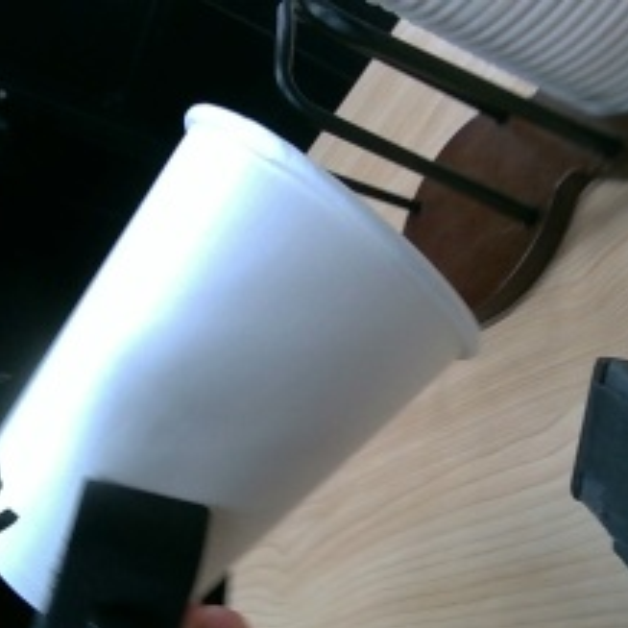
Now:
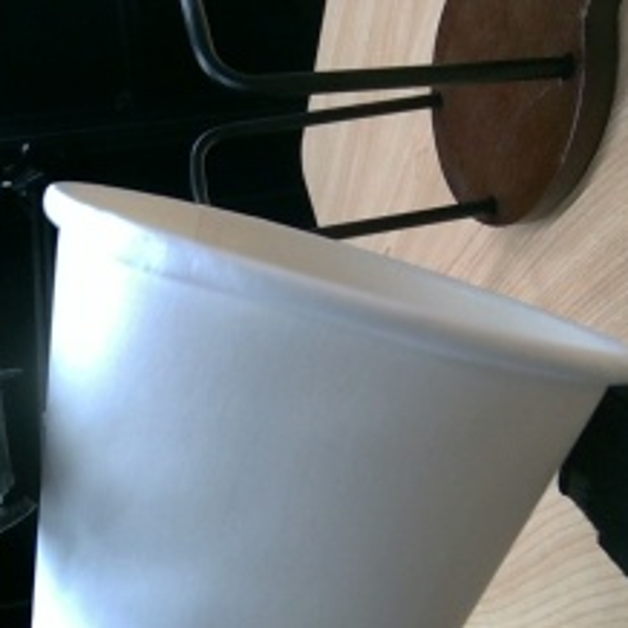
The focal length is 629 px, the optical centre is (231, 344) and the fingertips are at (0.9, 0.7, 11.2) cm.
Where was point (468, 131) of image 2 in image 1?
[434, 239]
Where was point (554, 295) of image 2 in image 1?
[452, 392]
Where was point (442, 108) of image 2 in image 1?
[418, 214]
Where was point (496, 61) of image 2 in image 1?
[486, 188]
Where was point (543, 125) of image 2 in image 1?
[496, 254]
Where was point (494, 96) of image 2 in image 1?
[466, 219]
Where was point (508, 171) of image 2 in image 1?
[455, 280]
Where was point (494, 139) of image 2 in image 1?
[453, 252]
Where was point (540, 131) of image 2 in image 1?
[492, 258]
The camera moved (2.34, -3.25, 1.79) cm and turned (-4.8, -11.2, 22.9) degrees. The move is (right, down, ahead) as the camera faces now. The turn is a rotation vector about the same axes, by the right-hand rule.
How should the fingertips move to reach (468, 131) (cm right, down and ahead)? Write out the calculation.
In image 1: (434, 239)
Lens distortion: small
With the camera's turn undone = (434, 239) rotated by (4.8, 11.2, -22.9) degrees = (508, 70)
Parallax in y = 70 − 131 = -61 px
Pixels from centre = 70 − 344 = -274 px
Depth = (focal length × move down − pixels from centre × move ahead) ÷ parallax = (629 × (-3.25) − (-274) × 1.79) ÷ (-61) = (-2044.25 − (-490.46)) ÷ (-61) = -1553.79 ÷ (-61) = 25.5 cm
Right of the camera = (x − centre x) × depth ÷ focal length = (468 − 231) × 25.5 ÷ 629 = 9.6 cm
Down from the camera = (y − centre y) × depth ÷ focal length = (131 − 344) × 25.5 ÷ 629 = -8.6 cm
Offset = (right, down, depth) − fingertips = (9.6, -8.6, 25.5) − (0.9, 0.7, 11.2) = (8.7, -9.3, 14.3) cm
Would the fingertips close on that exact spot? no
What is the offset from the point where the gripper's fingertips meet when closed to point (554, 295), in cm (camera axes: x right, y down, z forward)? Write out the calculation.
In image 1: (452, 392)
Lens distortion: small
With the camera's turn undone = (452, 392) rotated by (4.8, 11.2, -22.9) degrees = (591, 218)
Parallax in y = 218 − 295 = -77 px
Pixels from centre = 218 − 344 = -126 px
Depth = (focal length × move down − pixels from centre × move ahead) ÷ parallax = (629 × (-3.25) − (-126) × 1.79) ÷ (-77) = (-2044.25 − (-225.54)) ÷ (-77) = -1818.71 ÷ (-77) = 23.6 cm
Right of the camera ≈ 12.3 cm
Down from the camera ≈ -1.9 cm
Offset = (right, down, depth) − fingertips = (12.3, -1.9, 23.6) − (0.9, 0.7, 11.2) = (11.4, -2.6, 12.4) cm
Would the fingertips close on that exact spot? no
